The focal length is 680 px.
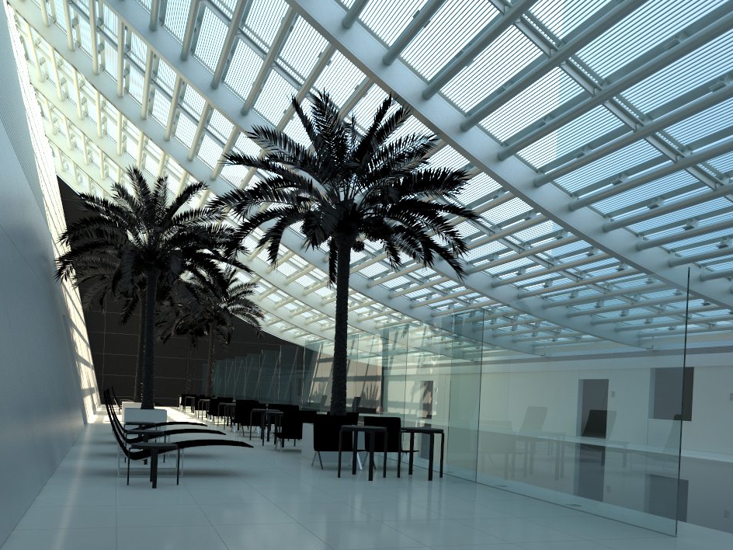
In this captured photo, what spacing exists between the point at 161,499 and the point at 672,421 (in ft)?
17.9

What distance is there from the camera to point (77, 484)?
26.2ft

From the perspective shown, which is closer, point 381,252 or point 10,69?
point 10,69

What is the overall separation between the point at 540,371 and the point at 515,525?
2675 millimetres

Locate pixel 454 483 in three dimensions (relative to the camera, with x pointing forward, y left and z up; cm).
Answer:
(965, -131, -306)

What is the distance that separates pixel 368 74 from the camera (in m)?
13.6

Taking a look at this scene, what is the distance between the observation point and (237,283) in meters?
36.5

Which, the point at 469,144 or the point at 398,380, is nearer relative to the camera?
the point at 398,380

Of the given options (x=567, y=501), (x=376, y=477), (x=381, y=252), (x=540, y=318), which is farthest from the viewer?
(x=381, y=252)

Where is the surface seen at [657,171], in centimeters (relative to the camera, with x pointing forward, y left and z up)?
(1235, -509, 177)

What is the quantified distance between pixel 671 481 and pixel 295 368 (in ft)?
50.1

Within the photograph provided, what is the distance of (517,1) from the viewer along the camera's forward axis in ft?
35.3

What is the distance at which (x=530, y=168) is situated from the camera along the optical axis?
1443 centimetres

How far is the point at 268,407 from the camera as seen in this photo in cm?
1928

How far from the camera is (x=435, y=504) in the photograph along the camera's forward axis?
763cm

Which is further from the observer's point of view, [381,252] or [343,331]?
[381,252]

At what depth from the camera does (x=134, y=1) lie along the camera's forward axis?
18.3 m

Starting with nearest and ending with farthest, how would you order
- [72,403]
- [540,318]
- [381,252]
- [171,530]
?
[171,530]
[540,318]
[72,403]
[381,252]

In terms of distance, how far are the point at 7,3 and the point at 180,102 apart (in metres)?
6.60

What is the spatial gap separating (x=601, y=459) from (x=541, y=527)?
1.40 metres

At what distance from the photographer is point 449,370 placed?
11147mm

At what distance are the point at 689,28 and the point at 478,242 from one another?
862cm

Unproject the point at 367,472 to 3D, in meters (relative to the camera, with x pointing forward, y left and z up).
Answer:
(10.55, -0.02, -3.16)
